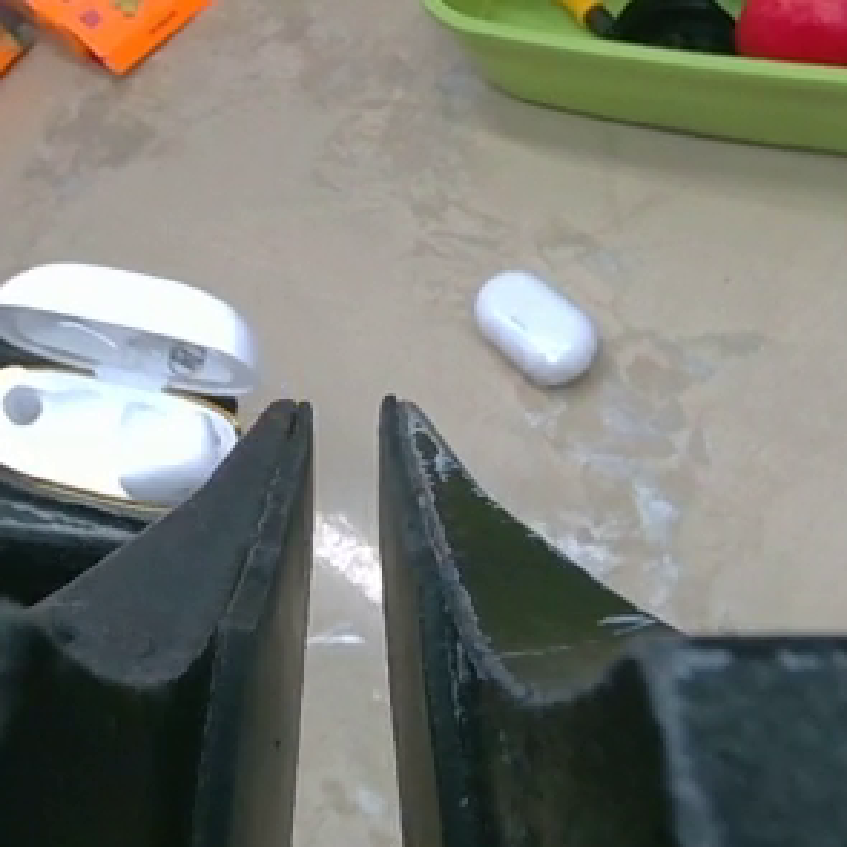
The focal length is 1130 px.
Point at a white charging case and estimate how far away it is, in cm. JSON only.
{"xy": [119, 426], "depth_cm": 20.5}
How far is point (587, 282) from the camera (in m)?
0.562
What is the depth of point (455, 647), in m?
0.070
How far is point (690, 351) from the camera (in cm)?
52.4
